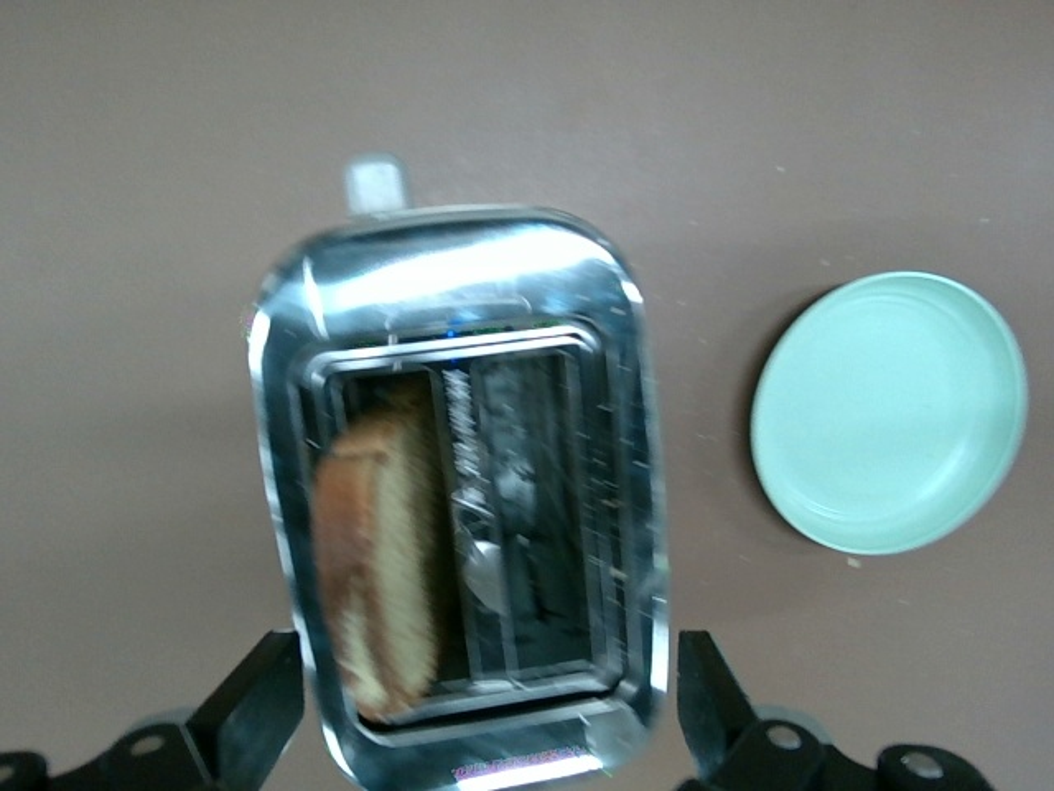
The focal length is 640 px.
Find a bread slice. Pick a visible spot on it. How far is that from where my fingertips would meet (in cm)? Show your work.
Where the fingertips would meet: at (492, 643), depth: about 16.4 cm
Bread slice: at (382, 534), depth: about 21.1 cm
Forward = object depth - fingertip depth = 21.1 - 16.4 = 4.7 cm
Right of the fingertips: about -3.9 cm
Down from the fingertips: about -1.8 cm
Total distance = sqrt(forward^2 + right^2 + down^2) = sqrt(4.7^2 + (-3.9)^2 + (-1.8)^2) = 6.4 cm
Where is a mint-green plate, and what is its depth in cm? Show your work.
Location: (891, 402)
Opposite edges: (889, 274), (889, 552)
Size in pixels = 552 - 274 = 278 px
Real size: about 19.9 cm
Distance = focal length * real size / size in pixels = 640 * 19.9 / 278 = 45.8 cm
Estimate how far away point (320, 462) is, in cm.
23.8
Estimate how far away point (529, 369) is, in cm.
25.0
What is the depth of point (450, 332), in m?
0.233
